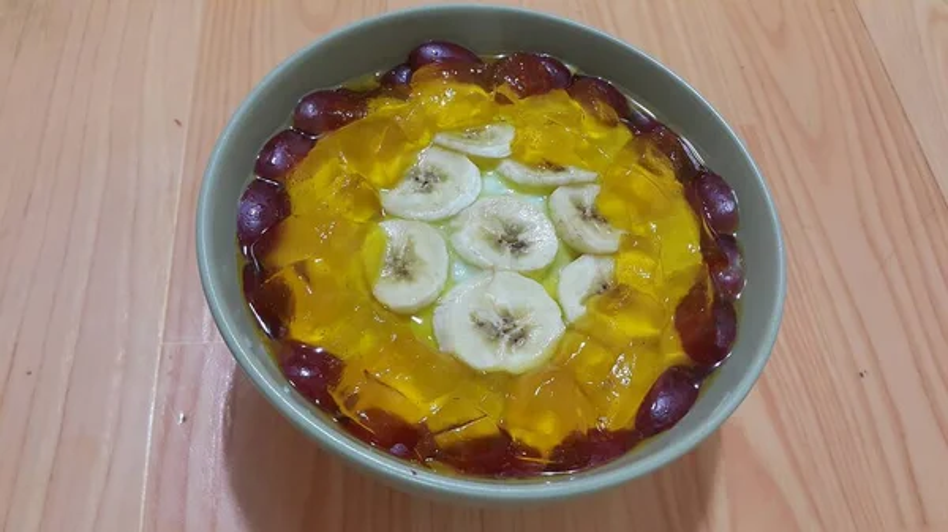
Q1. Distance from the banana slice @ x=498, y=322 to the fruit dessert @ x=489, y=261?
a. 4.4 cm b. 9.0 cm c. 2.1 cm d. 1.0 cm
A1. c

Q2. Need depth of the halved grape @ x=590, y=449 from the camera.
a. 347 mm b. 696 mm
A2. a

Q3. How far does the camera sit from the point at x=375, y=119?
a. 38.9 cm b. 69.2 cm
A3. a

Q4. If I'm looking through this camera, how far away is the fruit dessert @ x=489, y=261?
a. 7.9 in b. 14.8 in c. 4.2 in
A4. b

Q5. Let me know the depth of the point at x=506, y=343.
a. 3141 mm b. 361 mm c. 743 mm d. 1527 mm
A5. b

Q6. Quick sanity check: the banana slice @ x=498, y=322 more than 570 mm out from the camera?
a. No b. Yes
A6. a

